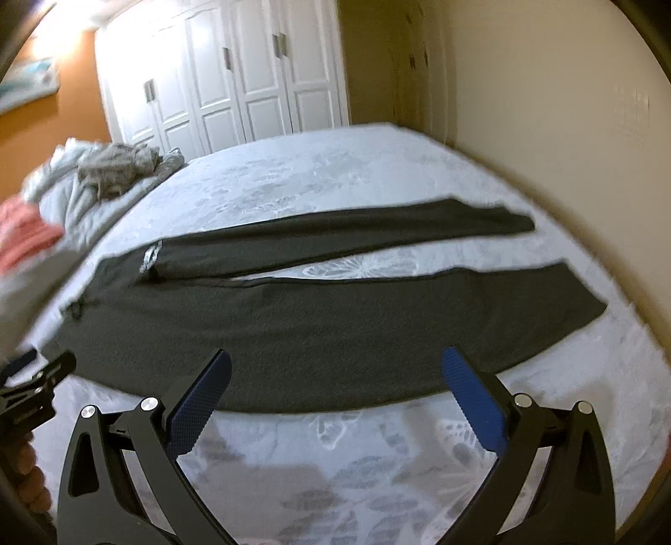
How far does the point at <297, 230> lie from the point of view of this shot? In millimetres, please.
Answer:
382 mm
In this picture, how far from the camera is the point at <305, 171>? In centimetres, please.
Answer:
67.6 cm
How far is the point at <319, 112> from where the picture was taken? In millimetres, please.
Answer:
1832 mm
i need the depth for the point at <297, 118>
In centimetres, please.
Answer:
184.9 cm
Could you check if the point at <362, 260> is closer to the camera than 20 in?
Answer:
yes
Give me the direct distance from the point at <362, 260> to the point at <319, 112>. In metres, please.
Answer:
1.995 m
